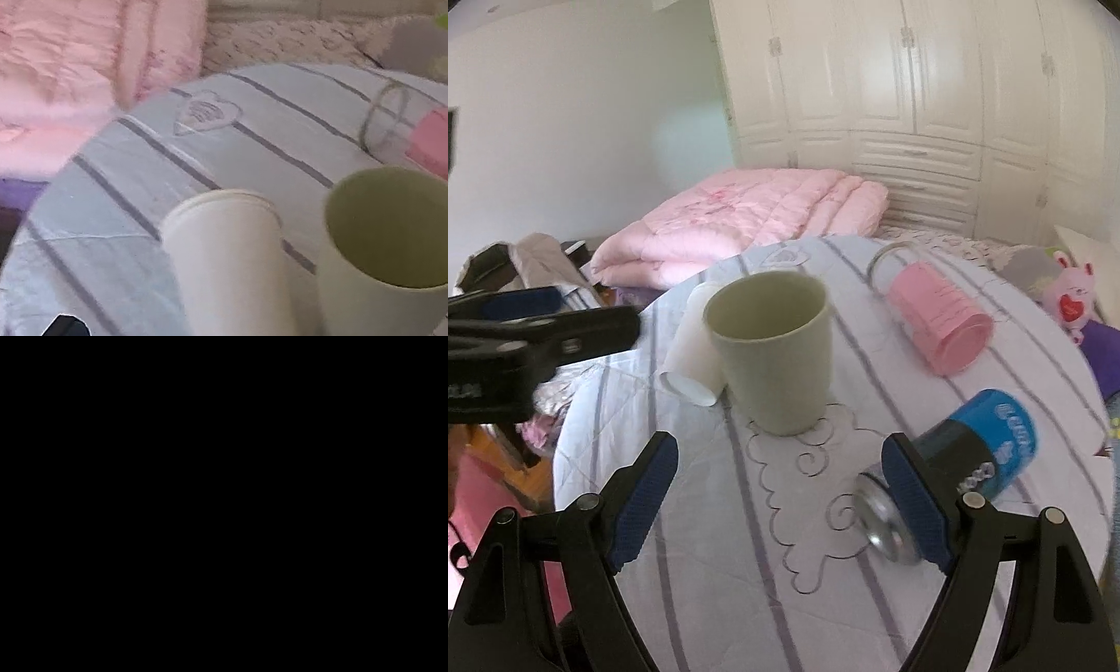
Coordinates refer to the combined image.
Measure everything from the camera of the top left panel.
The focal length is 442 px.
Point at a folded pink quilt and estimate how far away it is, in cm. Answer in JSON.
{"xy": [8, 80], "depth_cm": 71.5}
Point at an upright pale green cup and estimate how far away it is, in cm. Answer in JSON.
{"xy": [393, 266], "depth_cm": 24.0}
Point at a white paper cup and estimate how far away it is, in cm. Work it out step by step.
Position in the image: (233, 281)
Edges: (180, 302), (288, 268)
Apparent size = √((288 − 180)² + (302 − 268)²) = 113 px
Physical size ≈ 6.1 cm
Distance from the camera = focal length × physical size / apparent size = 442 × 6.1 / 113 = 23.9 cm
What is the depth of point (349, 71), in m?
0.47
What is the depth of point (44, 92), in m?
0.73
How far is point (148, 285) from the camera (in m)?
0.27
